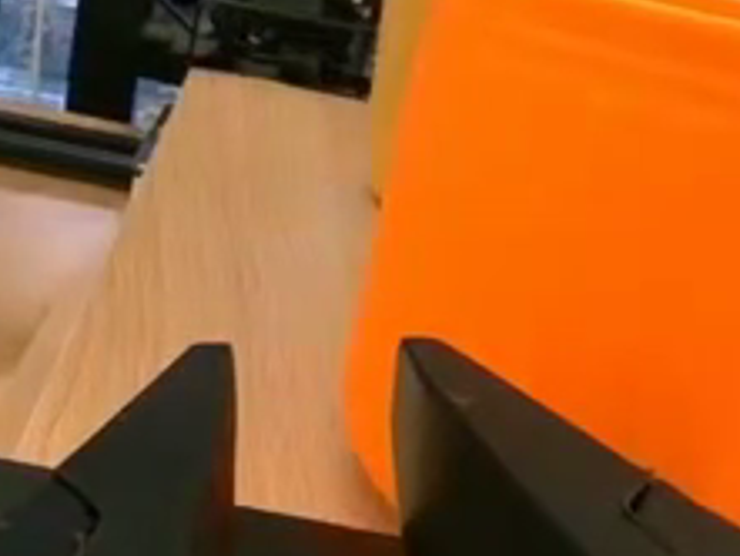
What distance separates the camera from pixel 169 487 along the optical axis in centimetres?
7.3

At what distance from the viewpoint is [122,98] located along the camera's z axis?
1.087 meters

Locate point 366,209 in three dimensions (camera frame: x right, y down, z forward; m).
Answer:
(-0.002, -0.024, 0.379)

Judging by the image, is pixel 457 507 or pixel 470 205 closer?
pixel 457 507

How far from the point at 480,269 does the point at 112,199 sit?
59.6cm

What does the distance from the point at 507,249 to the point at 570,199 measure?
1.3 cm

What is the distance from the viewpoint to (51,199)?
2.310 ft

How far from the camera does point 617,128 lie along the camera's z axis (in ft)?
0.514

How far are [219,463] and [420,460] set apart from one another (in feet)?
0.073

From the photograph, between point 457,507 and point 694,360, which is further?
point 694,360

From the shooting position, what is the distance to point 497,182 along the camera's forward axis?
16.9 centimetres

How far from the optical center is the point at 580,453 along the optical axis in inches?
3.32

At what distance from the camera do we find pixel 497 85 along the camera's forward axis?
16.7 cm

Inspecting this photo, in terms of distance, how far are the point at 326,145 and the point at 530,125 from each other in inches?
12.47

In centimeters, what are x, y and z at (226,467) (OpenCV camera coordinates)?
(-1.2, 1.5, 8.7)

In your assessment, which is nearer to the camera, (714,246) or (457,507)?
(457,507)

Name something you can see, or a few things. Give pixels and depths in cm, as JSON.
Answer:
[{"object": "orange mug", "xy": [681, 266], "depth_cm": 15.9}]

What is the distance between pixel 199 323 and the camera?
0.261m
